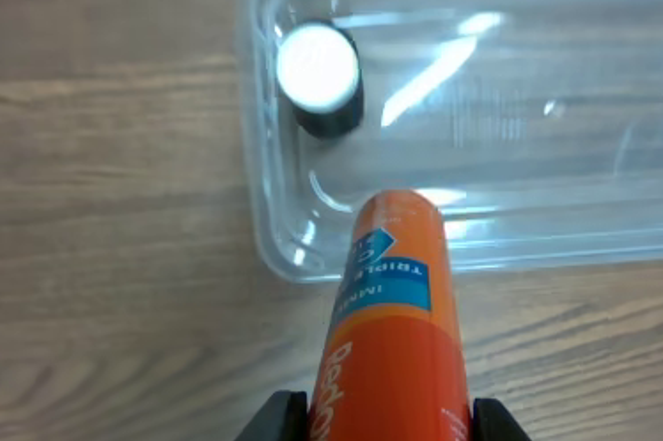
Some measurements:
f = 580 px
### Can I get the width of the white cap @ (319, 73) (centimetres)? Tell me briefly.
The real-world width of the white cap @ (319, 73) is close to 2.9 cm.

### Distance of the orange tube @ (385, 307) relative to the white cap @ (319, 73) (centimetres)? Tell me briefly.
Going straight from the white cap @ (319, 73) to the orange tube @ (385, 307) covers 12.5 cm.

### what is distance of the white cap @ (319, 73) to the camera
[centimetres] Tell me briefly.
The camera sees the white cap @ (319, 73) at a depth of 20.8 cm.

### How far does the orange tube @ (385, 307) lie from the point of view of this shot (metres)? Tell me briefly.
From where the picture was taken, the orange tube @ (385, 307) is about 0.107 m away.

